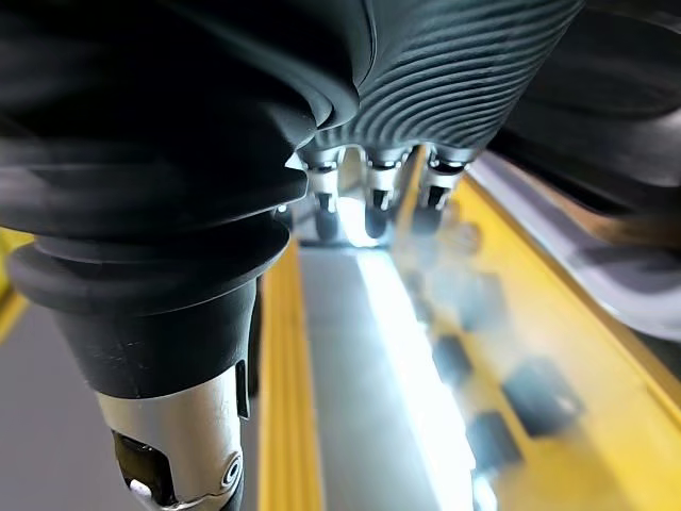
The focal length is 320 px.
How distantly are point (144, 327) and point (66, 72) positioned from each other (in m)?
0.05

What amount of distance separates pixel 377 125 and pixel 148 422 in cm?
10.2

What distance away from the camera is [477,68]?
0.247 feet

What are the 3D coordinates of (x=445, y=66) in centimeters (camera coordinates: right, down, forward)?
(2.6, -4.6, 7.4)

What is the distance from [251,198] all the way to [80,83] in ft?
0.10

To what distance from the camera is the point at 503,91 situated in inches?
3.32

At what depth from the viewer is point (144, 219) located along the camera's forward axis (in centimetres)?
5.5

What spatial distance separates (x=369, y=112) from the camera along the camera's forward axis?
8.8 cm

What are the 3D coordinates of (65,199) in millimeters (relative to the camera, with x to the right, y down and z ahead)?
(-43, -11, 52)

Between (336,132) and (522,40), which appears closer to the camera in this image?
(522,40)

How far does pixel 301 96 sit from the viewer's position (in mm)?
61

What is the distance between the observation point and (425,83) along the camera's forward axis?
0.08 meters

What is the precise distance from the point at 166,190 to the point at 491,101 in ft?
0.28

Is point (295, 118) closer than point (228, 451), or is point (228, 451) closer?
point (295, 118)

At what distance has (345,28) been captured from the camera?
55 millimetres

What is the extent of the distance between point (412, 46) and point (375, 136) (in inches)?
1.39

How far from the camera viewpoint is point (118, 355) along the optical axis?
0.236 feet

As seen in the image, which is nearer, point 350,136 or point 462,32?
point 462,32

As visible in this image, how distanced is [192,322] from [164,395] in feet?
0.07

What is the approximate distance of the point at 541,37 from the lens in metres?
0.07

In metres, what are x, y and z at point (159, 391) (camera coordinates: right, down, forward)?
(-0.043, 0.030, 0.080)
